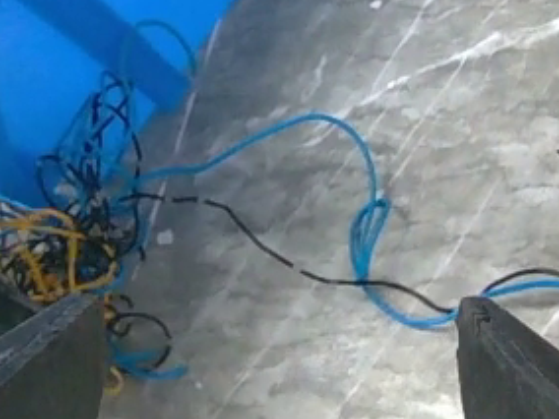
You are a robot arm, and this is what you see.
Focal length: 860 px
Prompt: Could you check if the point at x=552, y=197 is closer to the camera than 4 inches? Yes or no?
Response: no

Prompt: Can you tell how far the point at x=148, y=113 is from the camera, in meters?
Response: 0.352 meters

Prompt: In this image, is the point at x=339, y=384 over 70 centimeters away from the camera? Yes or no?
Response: no

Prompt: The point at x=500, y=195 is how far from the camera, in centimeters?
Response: 28.3 centimeters

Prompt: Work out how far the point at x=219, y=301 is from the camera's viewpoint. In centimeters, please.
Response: 31.8 centimeters

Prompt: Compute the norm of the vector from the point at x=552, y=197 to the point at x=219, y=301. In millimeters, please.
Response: 125 millimeters

